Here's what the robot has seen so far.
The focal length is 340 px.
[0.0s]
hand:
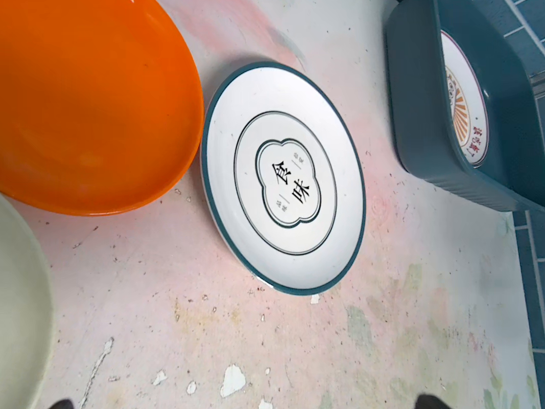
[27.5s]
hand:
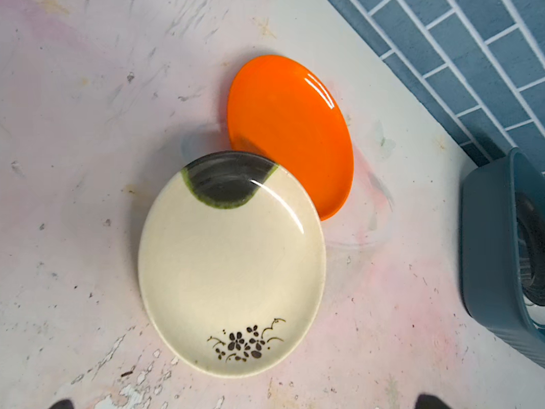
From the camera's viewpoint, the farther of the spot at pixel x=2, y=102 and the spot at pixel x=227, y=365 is the spot at pixel x=227, y=365.
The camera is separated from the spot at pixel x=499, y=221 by 45.7 centimeters.
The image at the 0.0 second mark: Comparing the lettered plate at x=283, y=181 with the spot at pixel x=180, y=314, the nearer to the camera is the spot at pixel x=180, y=314.
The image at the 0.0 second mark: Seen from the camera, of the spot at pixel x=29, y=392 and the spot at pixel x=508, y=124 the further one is the spot at pixel x=508, y=124.
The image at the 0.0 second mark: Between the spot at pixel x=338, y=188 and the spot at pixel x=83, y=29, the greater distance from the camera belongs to the spot at pixel x=338, y=188.
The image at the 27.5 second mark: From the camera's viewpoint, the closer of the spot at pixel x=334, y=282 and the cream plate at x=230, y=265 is the cream plate at x=230, y=265.
